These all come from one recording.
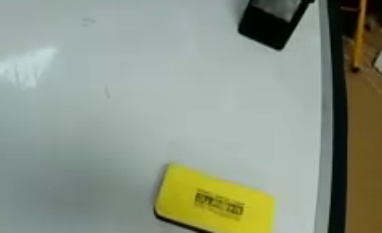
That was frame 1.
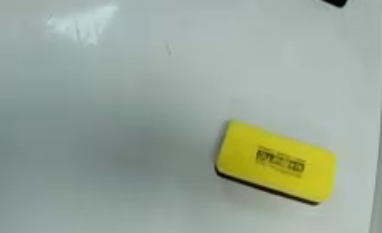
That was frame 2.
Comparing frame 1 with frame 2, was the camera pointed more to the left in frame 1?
No.
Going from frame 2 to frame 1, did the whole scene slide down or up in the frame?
Down.
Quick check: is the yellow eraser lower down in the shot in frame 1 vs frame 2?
Yes.
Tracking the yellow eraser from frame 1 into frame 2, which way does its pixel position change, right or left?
Right.
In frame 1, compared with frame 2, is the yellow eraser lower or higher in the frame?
Lower.
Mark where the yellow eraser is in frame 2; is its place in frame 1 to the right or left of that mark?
Left.
